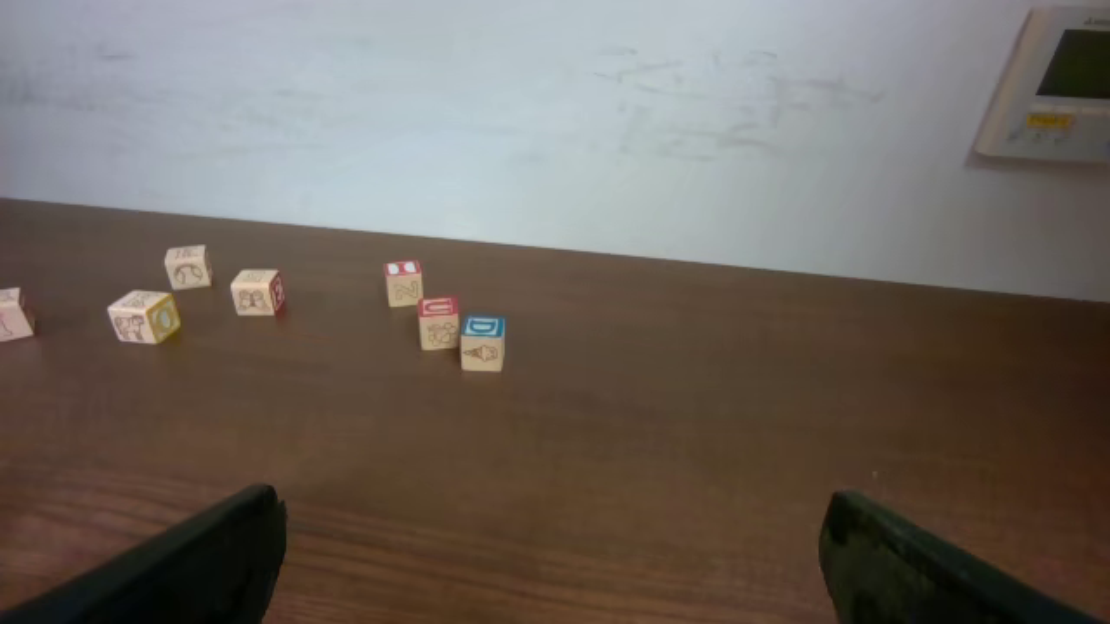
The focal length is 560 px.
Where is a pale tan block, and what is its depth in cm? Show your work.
Pixel: (144, 318)
Opposite edges: (143, 292), (143, 342)
Size in pixels = 342 - 292 = 50 px
Physical size ≈ 3.9 cm
Depth = focal length × physical size / size in pixels = 560 × 3.9 / 50 = 43.7 cm
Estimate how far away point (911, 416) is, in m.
0.407
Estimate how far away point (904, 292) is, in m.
0.593
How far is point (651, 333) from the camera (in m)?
0.490
